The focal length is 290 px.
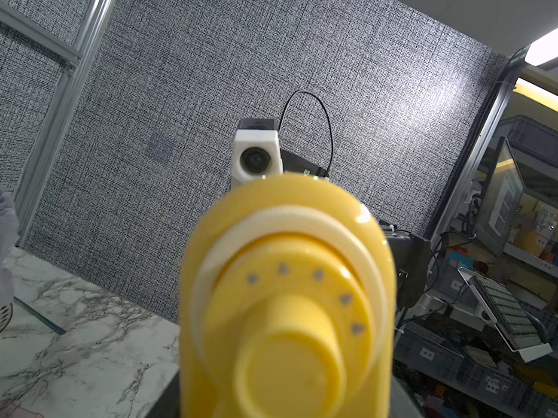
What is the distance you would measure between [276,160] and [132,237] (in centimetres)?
67.9

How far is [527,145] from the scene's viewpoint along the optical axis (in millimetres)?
1575

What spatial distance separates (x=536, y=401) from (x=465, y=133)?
5.797ft

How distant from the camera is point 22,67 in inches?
23.39

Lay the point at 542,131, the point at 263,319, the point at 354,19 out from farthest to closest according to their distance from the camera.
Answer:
the point at 542,131 → the point at 354,19 → the point at 263,319

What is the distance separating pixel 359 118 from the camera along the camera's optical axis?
0.718m

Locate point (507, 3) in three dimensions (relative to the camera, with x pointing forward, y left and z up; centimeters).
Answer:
(163.3, -133.1, 112.6)

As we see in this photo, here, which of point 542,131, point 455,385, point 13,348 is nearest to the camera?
point 13,348

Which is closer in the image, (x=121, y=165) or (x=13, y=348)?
(x=13, y=348)

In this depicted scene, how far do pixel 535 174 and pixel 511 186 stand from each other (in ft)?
4.386

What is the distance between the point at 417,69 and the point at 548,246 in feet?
5.514

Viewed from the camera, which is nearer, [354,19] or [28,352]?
[28,352]

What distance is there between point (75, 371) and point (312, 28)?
2.662 feet

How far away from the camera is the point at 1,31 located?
53.2 centimetres

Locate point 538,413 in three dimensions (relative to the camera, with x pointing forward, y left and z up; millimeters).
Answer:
(1641, -1433, -1051)

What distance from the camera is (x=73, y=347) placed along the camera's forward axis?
0.501m

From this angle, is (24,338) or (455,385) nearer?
(24,338)

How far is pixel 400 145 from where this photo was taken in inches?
28.47

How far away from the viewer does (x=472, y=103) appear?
0.709 m

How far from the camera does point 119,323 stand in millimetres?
609

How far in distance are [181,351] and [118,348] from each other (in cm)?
59.9

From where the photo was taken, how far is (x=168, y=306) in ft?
2.526

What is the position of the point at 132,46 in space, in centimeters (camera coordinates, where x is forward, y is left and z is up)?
(70.8, 36.9, 38.4)
